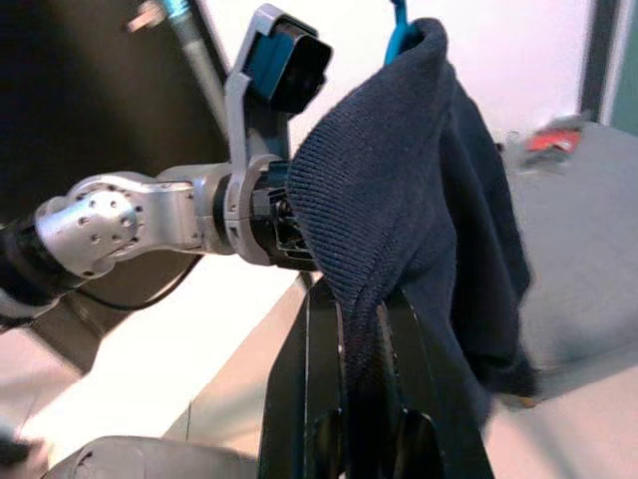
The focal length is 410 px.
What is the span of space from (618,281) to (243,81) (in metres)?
0.682

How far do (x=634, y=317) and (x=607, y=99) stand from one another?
0.587m

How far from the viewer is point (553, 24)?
86.7 centimetres

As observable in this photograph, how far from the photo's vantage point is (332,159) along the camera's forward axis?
0.282 feet

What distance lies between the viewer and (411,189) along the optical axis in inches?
3.92

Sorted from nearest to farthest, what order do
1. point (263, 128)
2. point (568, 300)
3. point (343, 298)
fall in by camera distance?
point (343, 298) < point (263, 128) < point (568, 300)

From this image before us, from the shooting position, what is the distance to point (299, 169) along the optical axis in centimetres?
8.5

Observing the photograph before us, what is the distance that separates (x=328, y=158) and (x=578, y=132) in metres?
1.080

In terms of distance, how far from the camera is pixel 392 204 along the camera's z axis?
93 millimetres

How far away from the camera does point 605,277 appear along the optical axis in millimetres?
642

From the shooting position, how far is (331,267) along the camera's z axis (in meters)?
0.081

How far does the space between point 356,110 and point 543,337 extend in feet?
2.112

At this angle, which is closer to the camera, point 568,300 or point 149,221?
point 149,221

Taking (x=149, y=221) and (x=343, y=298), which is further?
(x=149, y=221)

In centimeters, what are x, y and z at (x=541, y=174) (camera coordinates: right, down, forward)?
(49.4, -12.4, 89.0)

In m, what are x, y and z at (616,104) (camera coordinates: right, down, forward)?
(0.693, -0.292, 0.936)

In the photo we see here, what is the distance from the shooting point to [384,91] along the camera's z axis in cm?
9.6

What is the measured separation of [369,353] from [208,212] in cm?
19.4

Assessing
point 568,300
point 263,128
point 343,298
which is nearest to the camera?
point 343,298

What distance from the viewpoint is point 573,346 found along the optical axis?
22.93 inches

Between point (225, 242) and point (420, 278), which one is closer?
point (420, 278)

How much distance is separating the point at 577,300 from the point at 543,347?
9.8 cm

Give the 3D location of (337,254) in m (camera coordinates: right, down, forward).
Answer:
(0.004, 0.005, 0.082)
